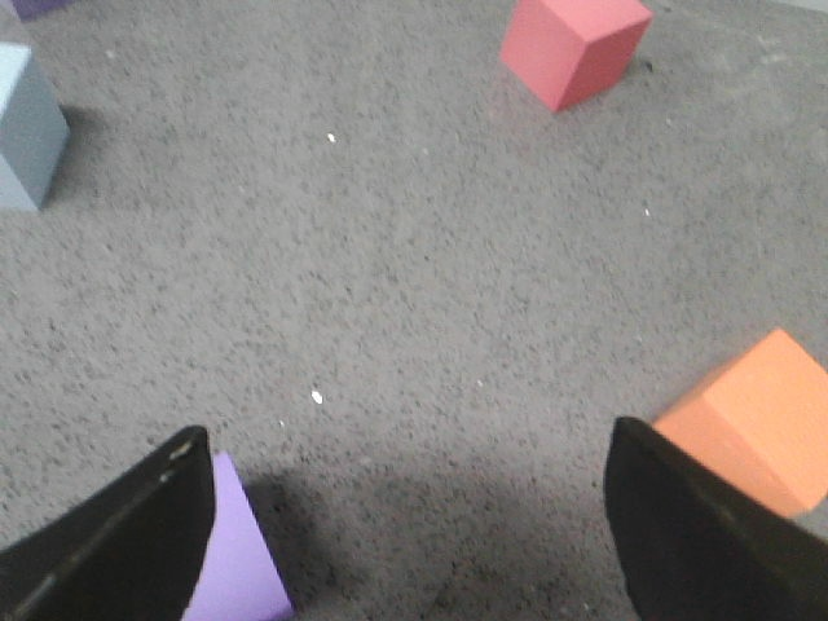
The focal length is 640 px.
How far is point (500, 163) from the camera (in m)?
0.404
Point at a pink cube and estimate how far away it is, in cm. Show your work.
Pixel: (571, 48)
Opposite edges: (501, 55), (631, 55)
Size in the image = 631 - 501 = 130 px
Real size: about 8.6 cm
Distance = focal length * real size / size in the image = 640 * 8.6 / 130 = 42.3 cm
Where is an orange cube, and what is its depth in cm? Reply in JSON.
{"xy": [754, 421], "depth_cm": 27.3}
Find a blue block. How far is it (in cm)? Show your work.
Pixel: (32, 123)
Opposite edges: (34, 60), (34, 210)
Size in the image = 210 - 60 = 150 px
Real size: about 7.5 cm
Distance = focal length * real size / size in the image = 640 * 7.5 / 150 = 32.0 cm
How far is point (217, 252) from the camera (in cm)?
34.4
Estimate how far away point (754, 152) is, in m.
0.443
